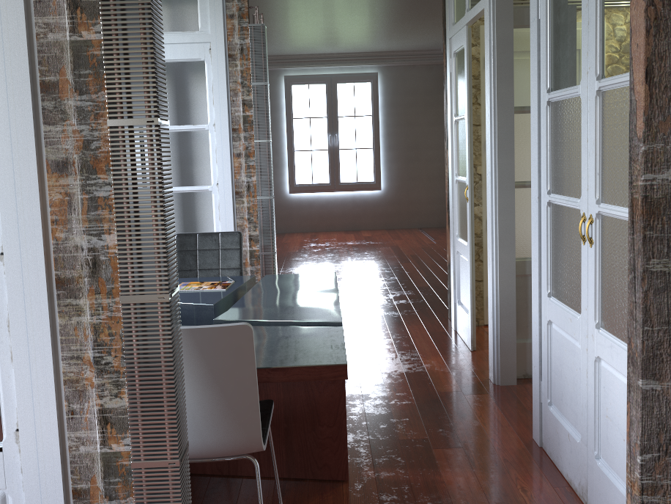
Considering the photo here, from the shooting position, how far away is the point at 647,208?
1408 mm

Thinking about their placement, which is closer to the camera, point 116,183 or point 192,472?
point 116,183

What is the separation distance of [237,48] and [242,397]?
3.10 m

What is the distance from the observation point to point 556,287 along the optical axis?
9.19ft

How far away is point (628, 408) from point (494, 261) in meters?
2.25

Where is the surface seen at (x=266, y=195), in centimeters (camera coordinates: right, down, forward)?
(-49, -40, 457)

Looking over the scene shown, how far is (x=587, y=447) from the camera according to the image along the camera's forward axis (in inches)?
99.2

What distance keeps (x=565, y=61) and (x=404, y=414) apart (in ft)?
6.41

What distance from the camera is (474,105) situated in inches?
191

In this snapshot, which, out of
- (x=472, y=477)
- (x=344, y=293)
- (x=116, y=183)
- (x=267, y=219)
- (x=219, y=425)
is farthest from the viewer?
(x=344, y=293)

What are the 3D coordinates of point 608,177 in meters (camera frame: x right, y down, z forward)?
(0.94, -0.26, 2.23)

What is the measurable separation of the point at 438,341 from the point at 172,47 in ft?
9.22

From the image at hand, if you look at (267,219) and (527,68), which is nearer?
(527,68)

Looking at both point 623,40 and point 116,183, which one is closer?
point 116,183

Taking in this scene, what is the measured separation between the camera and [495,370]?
3.86m

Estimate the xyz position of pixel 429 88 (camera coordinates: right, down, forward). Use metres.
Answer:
(1.60, -2.78, 10.91)

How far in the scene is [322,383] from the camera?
109 inches

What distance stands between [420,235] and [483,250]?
211 inches

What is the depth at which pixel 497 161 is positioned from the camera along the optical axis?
3.65 m

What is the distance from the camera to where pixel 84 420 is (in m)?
1.55

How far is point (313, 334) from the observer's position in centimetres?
268

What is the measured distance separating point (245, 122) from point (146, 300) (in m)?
3.20

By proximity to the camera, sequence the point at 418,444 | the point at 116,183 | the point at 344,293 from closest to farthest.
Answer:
the point at 116,183 → the point at 418,444 → the point at 344,293
